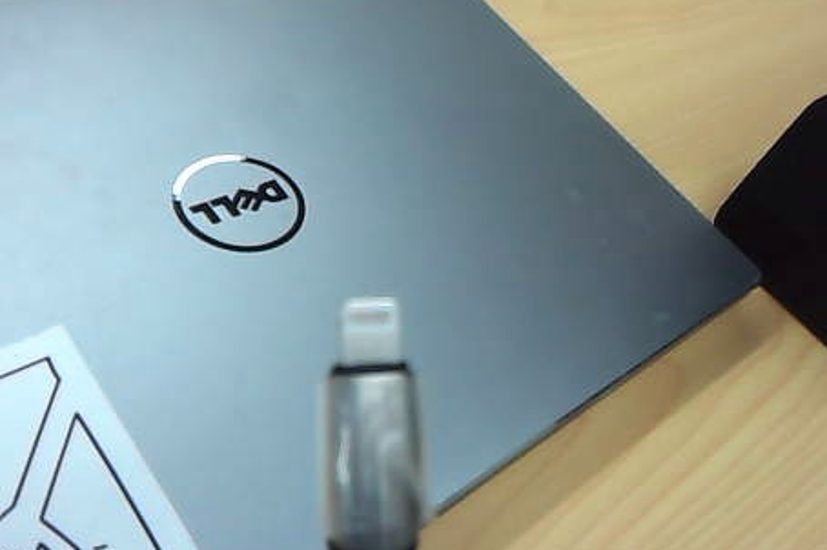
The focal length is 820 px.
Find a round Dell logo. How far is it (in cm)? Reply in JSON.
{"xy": [243, 204], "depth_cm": 26.1}
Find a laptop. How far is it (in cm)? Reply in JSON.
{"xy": [150, 166], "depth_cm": 25.9}
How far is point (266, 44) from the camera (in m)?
0.311
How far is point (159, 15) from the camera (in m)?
0.303
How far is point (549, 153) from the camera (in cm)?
32.4
